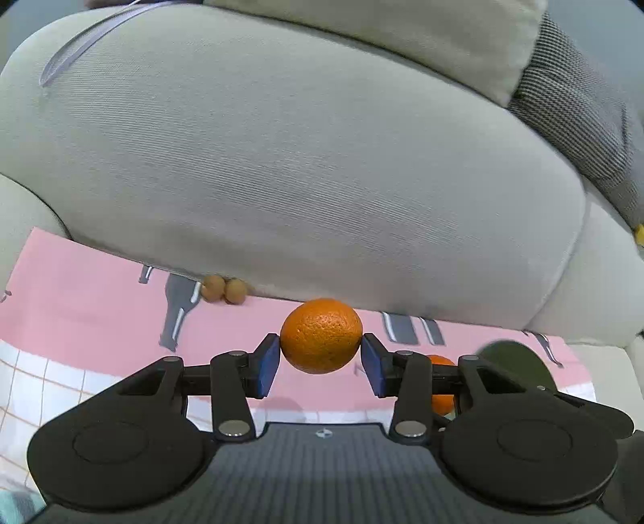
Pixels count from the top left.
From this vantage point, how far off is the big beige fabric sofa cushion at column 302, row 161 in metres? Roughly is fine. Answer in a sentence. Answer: The z-distance from the camera to the big beige fabric sofa cushion at column 302, row 161 is 0.27 m.
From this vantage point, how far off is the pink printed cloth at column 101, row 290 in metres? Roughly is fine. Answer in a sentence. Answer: The z-distance from the camera to the pink printed cloth at column 101, row 290 is 0.25 m.
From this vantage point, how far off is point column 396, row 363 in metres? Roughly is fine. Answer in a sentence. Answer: The z-distance from the camera to point column 396, row 363 is 0.11 m.
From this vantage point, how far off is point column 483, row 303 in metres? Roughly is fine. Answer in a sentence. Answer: The z-distance from the camera to point column 483, row 303 is 0.39 m.
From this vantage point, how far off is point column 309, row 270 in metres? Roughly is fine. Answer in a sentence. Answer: The z-distance from the camera to point column 309, row 270 is 0.33 m.
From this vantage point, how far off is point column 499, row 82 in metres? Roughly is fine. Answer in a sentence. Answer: The z-distance from the camera to point column 499, row 82 is 0.28 m.
